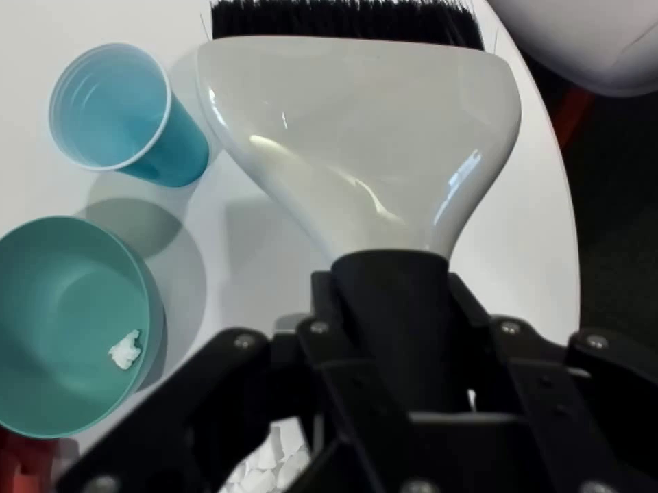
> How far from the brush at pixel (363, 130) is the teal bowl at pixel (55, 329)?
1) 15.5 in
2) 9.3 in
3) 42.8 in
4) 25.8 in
1
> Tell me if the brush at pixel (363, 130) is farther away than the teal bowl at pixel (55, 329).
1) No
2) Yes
1
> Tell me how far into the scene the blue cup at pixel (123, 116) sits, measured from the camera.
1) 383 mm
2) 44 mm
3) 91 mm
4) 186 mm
1
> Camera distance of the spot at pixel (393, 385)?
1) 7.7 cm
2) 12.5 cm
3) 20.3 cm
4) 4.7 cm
2
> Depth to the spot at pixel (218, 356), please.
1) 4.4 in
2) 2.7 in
1
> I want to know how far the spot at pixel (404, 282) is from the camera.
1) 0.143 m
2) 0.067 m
1
